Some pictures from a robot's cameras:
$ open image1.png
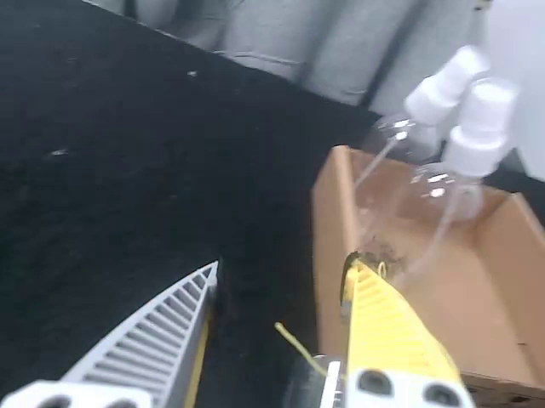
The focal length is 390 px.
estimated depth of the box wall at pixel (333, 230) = 9.7 inches
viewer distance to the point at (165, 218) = 10.1 inches
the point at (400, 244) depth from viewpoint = 12.0 inches
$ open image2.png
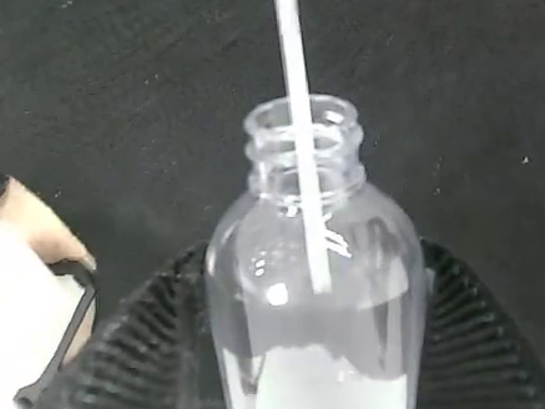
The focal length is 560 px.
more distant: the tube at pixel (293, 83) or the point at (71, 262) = the point at (71, 262)
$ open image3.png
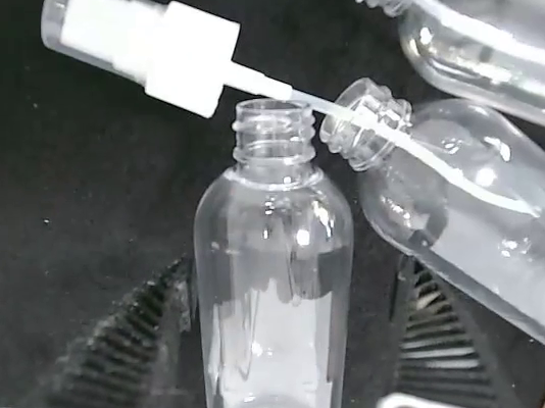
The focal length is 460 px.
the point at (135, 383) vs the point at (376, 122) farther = the point at (376, 122)
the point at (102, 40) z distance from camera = 4.0 inches
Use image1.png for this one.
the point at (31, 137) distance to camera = 10.8 inches
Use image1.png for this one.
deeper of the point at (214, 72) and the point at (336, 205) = the point at (214, 72)
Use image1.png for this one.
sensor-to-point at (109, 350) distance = 3.3 inches
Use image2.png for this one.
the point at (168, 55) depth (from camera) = 7.4 inches
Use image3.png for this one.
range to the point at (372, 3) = 5.1 inches
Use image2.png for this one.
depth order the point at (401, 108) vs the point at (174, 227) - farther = the point at (174, 227)
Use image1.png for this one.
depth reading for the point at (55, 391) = 2.7 inches
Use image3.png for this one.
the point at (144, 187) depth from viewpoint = 5.4 inches
